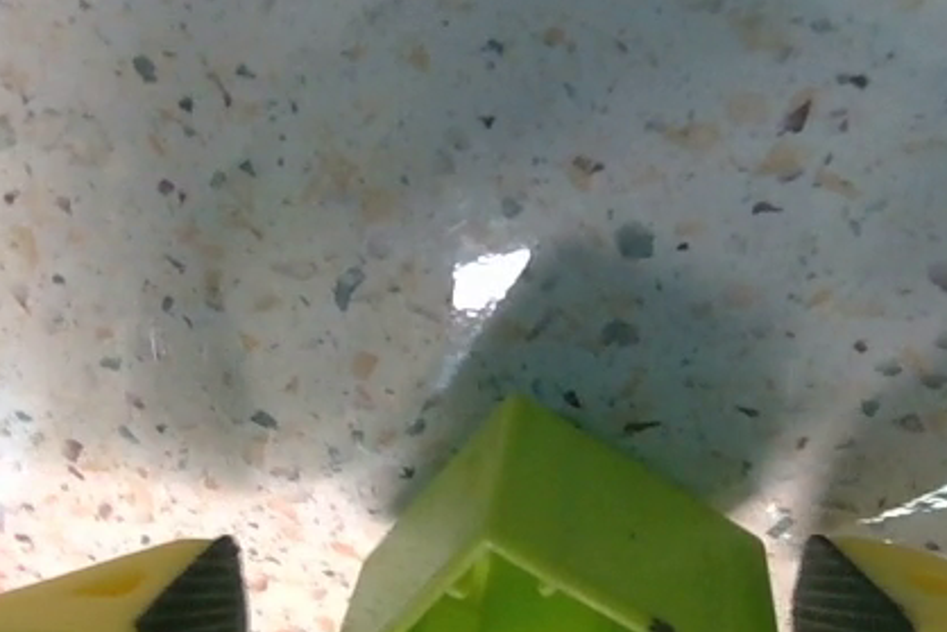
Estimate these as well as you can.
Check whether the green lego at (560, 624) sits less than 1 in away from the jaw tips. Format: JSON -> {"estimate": true}
